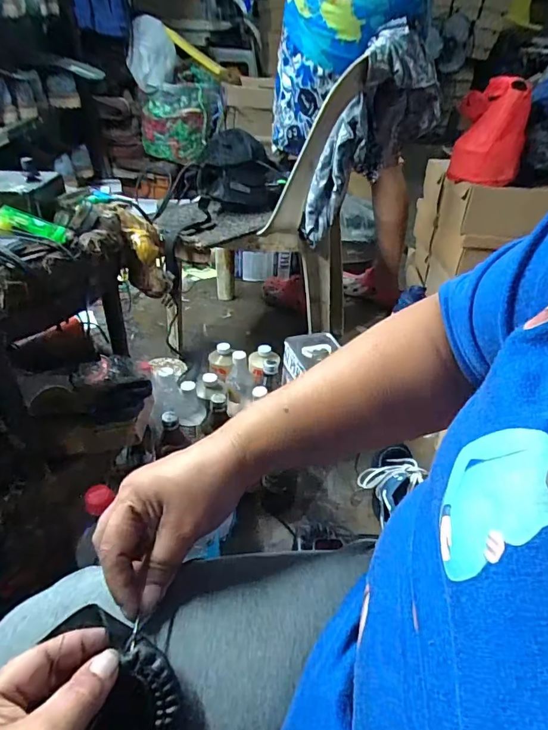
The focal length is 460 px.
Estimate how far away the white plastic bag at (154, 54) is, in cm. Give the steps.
Endpoints: (148, 14), (148, 93)
Real span ≈ 26.9 cm
Span in the image = 93 − 14 = 79 px
Distance from the camera = focal length × real span / span in the image = 460 × 26.9 / 79 = 156.6 cm
